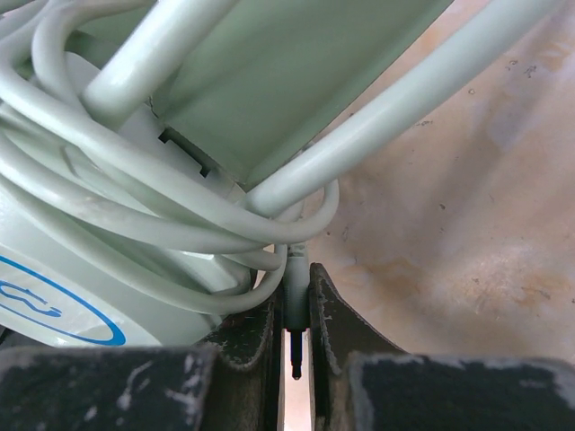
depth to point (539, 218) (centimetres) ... 11.9
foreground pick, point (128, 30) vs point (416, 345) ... point (128, 30)
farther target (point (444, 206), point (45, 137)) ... point (444, 206)
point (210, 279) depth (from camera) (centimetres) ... 9.1
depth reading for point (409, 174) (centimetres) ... 14.7
